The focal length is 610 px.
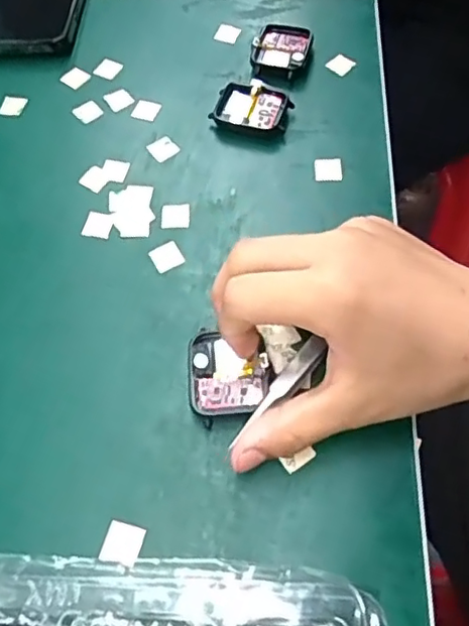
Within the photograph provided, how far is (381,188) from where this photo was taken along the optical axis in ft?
1.135

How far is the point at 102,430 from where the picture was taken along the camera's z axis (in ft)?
0.968

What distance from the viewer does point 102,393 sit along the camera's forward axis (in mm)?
304

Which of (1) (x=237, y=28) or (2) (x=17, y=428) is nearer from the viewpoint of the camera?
(2) (x=17, y=428)

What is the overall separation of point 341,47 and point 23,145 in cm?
22.2

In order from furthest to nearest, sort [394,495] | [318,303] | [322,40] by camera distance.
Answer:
[322,40] > [394,495] > [318,303]

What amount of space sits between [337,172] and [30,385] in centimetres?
20.6

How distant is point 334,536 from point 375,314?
0.328 ft

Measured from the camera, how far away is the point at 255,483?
0.280 metres

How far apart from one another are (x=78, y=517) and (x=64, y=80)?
0.919 ft

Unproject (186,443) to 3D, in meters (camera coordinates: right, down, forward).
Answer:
(-0.022, 0.059, 0.288)

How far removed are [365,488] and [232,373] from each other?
7.9cm

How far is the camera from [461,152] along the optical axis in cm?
69.8

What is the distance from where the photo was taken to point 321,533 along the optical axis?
0.270 m

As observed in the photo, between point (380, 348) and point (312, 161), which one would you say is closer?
point (380, 348)

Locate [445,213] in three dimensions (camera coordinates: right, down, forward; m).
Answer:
(0.342, -0.163, 0.961)

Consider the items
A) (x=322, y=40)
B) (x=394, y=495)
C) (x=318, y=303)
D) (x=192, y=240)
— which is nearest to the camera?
(x=318, y=303)

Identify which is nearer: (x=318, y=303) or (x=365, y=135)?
(x=318, y=303)

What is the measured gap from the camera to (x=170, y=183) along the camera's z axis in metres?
0.357

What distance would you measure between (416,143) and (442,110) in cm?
4.7

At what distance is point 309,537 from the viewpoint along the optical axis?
27.0 cm

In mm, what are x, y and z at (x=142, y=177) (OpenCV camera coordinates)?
(-55, -82, 360)

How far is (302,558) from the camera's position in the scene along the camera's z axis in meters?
0.266
